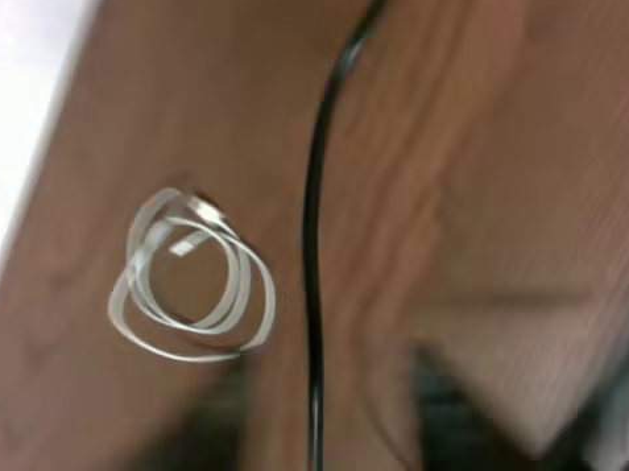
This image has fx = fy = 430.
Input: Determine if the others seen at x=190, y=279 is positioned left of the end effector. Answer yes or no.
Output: yes
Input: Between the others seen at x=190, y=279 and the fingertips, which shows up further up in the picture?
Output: the others seen at x=190, y=279
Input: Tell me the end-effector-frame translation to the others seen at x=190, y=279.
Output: left 10.6 cm; down 10.7 cm; forward 22.5 cm
